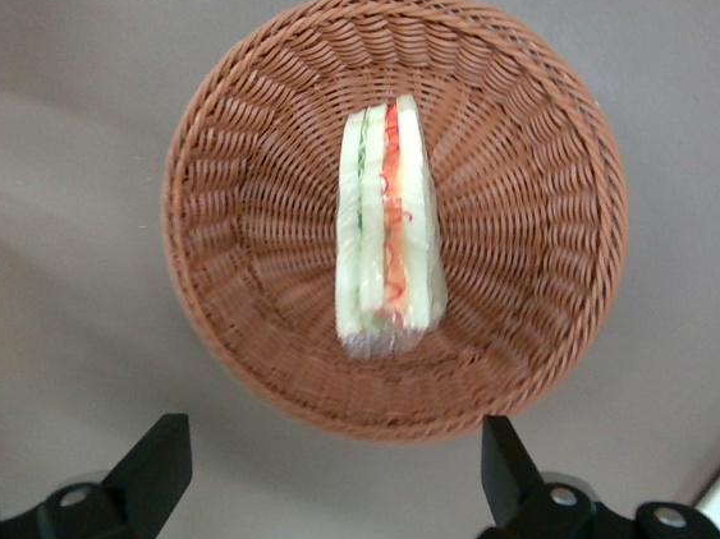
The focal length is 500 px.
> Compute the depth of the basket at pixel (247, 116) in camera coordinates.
Somewhere near 33 centimetres.
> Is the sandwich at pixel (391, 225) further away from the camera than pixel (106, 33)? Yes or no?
no
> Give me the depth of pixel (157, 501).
Close to 13 centimetres.
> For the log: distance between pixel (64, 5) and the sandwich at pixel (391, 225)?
I get 29 centimetres.
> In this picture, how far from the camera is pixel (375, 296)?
It's roughly 25 centimetres from the lens.
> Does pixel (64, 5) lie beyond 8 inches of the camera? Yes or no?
yes
